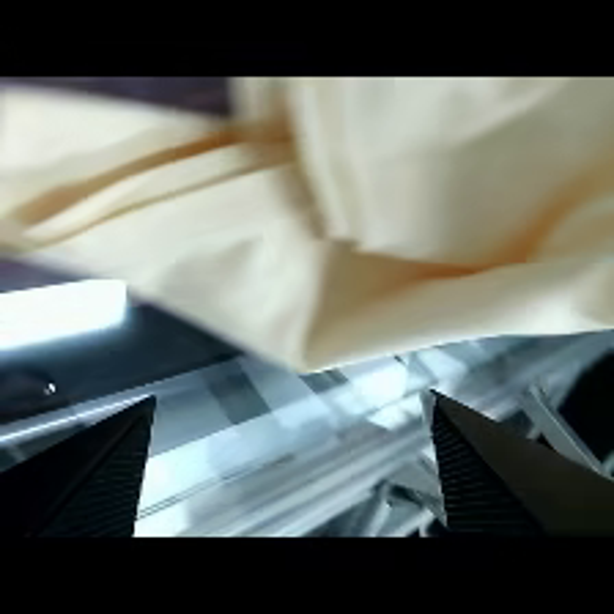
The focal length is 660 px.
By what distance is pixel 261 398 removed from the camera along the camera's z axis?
36.5 cm

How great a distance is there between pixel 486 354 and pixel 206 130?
385 millimetres

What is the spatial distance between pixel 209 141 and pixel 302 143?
44mm

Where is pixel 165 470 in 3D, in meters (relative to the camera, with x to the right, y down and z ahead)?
(-0.063, 0.081, 0.347)

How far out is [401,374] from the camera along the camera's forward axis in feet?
1.519

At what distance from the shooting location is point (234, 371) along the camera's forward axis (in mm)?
332

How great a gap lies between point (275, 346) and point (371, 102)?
0.127 m

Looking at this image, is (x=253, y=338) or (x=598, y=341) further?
(x=598, y=341)

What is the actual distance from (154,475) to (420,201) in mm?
199

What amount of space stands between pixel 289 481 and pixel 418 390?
0.408 ft

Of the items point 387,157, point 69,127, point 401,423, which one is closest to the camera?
point 69,127

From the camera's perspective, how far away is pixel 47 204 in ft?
0.690

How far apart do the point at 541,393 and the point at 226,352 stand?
1.391 ft

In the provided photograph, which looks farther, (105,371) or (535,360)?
(535,360)

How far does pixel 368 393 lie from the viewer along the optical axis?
447 millimetres

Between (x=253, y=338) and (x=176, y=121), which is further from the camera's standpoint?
(x=253, y=338)

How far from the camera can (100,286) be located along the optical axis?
242mm

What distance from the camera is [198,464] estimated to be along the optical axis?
1.199 feet

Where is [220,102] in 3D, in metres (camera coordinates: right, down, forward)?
(-0.023, -0.074, 0.227)

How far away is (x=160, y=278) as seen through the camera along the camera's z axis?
0.849 feet

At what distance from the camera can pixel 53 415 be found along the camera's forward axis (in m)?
0.269

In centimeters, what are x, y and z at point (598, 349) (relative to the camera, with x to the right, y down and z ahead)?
(33.2, 3.4, 69.8)

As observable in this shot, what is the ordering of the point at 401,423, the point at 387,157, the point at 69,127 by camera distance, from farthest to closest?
the point at 401,423 → the point at 387,157 → the point at 69,127
